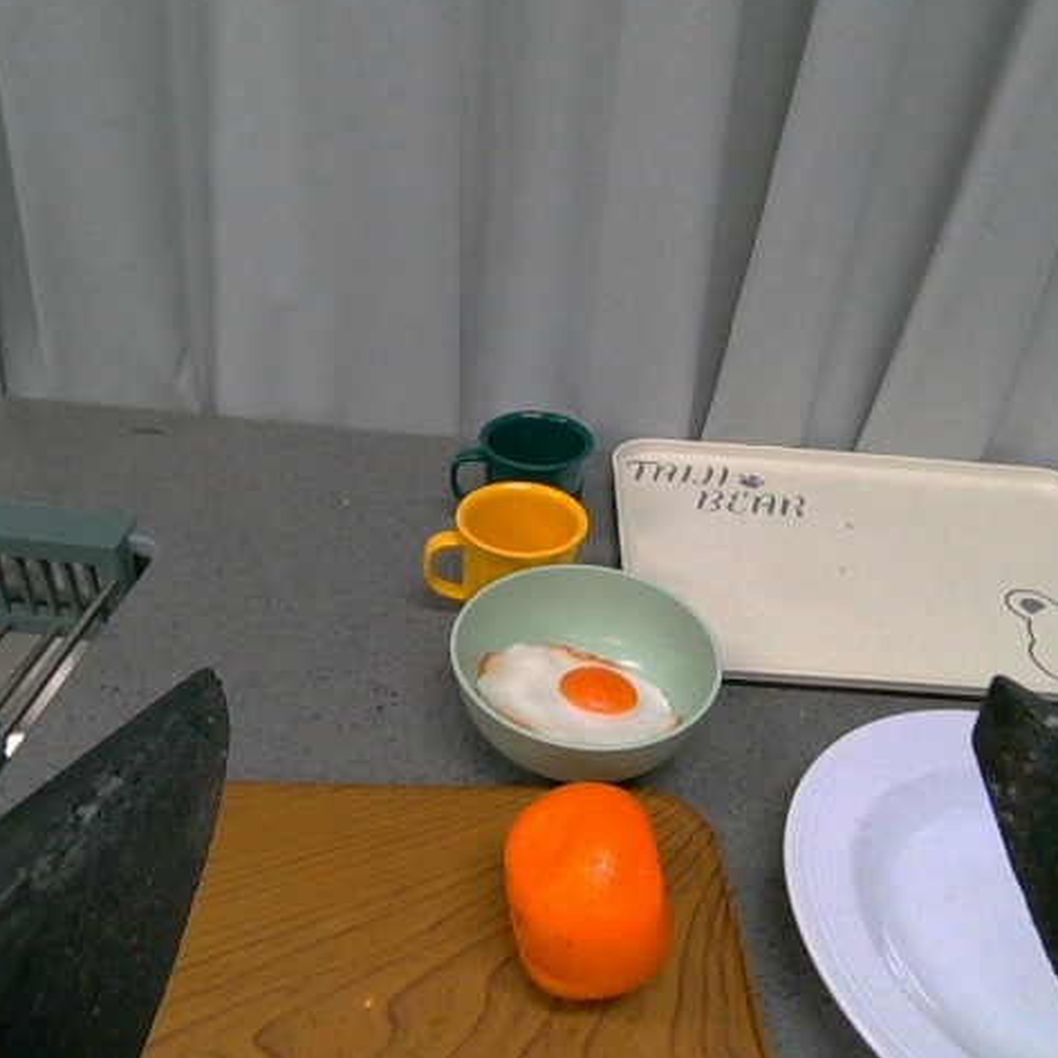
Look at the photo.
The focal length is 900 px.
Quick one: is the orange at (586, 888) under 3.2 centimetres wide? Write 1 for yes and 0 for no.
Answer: 0
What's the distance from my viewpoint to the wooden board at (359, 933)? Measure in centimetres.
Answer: 35.2 centimetres
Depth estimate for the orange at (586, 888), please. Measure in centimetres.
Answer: 30.7 centimetres
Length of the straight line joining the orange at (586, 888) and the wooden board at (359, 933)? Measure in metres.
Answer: 0.103 metres
